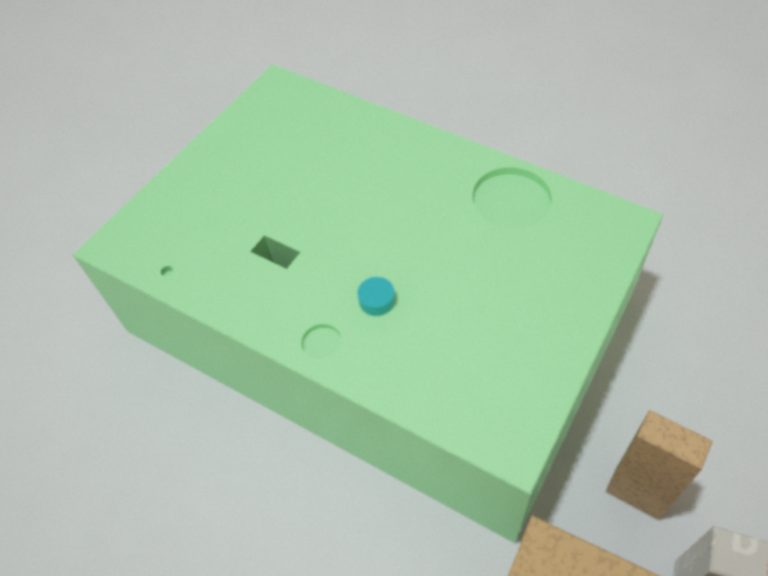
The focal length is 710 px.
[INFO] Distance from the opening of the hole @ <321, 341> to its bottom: 3 mm
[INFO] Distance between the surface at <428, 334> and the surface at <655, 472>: 104 mm
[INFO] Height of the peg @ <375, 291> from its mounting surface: 7 mm
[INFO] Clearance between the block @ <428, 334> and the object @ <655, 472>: 26 mm
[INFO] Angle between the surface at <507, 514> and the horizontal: 90 degrees
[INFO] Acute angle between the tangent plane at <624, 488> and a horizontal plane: 90 degrees
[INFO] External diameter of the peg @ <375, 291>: 15 mm
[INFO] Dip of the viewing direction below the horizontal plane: 56 degrees
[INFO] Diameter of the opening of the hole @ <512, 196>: 37 mm
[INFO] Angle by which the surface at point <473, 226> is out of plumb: 90 degrees
